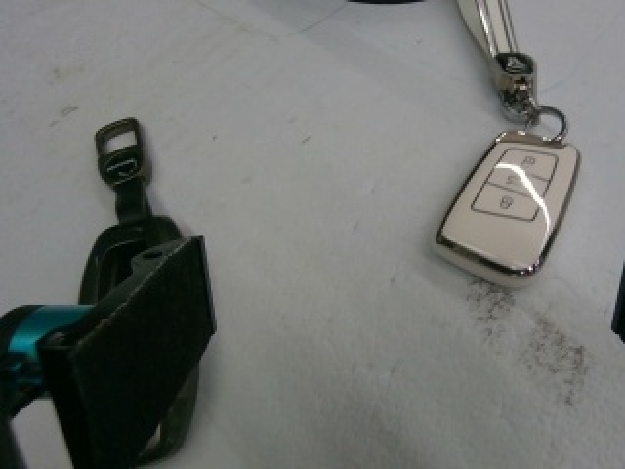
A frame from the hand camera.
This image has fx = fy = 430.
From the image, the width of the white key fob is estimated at 3.7 cm.
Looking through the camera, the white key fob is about 15.5 cm away.
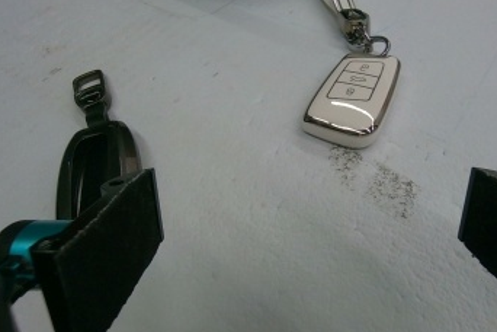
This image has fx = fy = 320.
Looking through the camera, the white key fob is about 16.6 cm away.
